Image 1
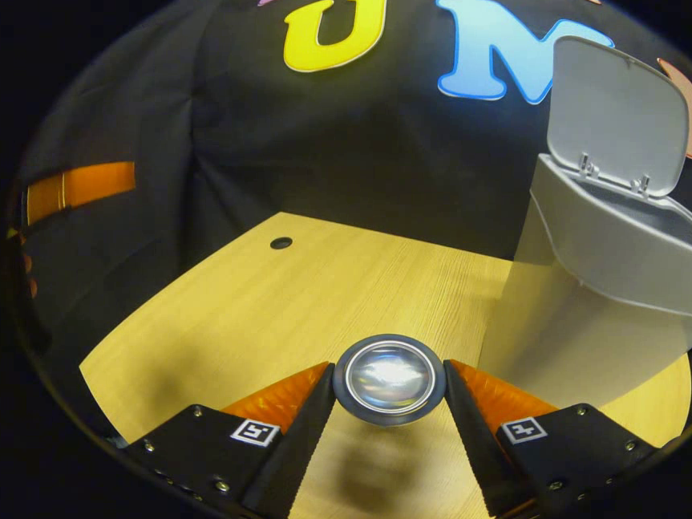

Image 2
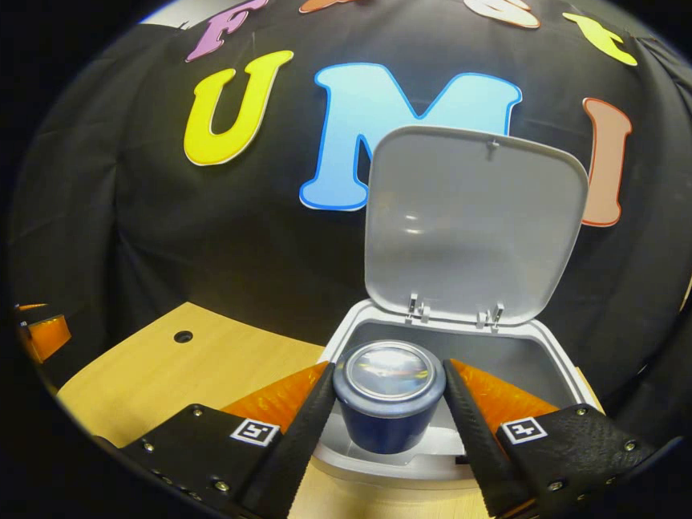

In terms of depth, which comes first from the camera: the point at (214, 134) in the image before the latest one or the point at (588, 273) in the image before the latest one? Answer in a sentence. The point at (588, 273) in the image before the latest one is closest.
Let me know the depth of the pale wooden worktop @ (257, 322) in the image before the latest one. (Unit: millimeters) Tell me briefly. Around 395 mm.
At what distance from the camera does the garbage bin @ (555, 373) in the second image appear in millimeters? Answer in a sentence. I'd estimate 135 mm.
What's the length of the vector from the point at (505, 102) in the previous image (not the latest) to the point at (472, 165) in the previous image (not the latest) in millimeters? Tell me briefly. Just about 150 mm.
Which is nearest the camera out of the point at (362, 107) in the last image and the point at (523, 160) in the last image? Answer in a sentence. The point at (523, 160) in the last image is closest.
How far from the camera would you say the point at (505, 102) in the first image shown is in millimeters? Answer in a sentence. It's roughly 275 mm from the lens.
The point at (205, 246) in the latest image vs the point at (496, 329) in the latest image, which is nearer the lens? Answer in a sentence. The point at (496, 329) in the latest image is nearer the lens.
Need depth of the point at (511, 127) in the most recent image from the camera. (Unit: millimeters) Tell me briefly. Estimated at 278 mm.
